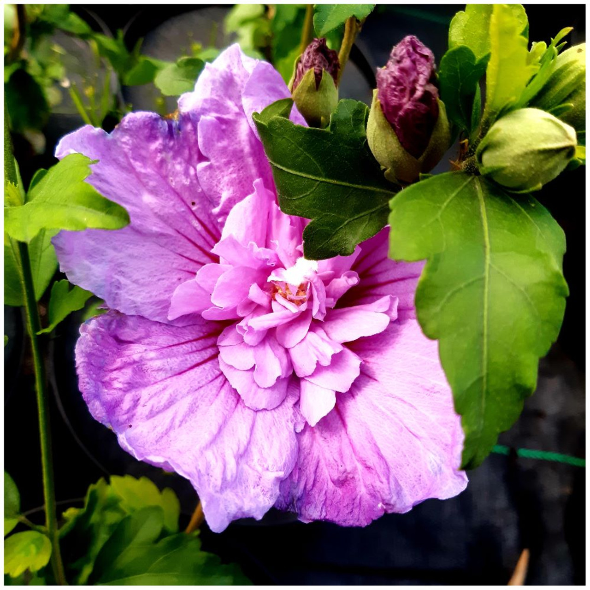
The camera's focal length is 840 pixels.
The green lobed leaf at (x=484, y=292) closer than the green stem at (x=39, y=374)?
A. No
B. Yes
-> B. Yes
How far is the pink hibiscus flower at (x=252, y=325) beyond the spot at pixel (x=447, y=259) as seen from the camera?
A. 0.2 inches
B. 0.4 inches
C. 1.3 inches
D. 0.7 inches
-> C. 1.3 inches
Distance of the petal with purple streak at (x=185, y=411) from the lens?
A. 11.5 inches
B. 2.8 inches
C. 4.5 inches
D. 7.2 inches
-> D. 7.2 inches
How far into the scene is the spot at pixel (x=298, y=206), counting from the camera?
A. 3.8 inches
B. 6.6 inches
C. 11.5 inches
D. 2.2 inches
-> B. 6.6 inches
